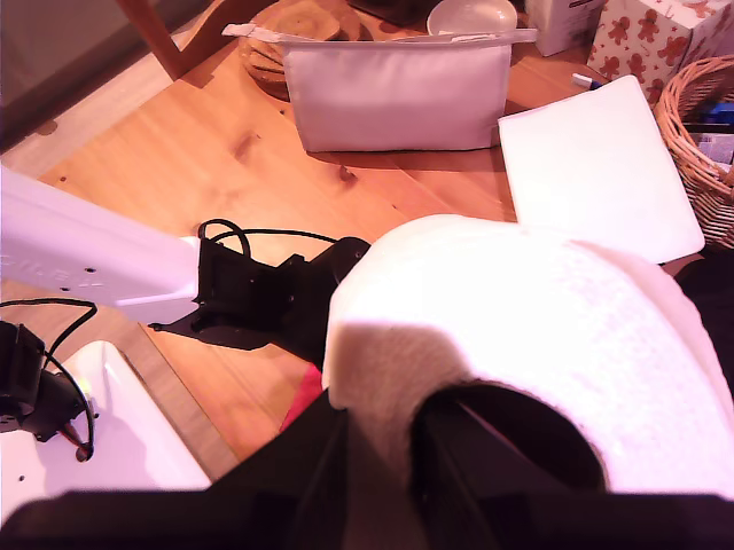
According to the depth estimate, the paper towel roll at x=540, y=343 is 0.090 m from the camera.
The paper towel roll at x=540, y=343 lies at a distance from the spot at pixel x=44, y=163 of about 2.247 m.
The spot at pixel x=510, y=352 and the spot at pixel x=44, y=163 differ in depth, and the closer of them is the spot at pixel x=510, y=352.
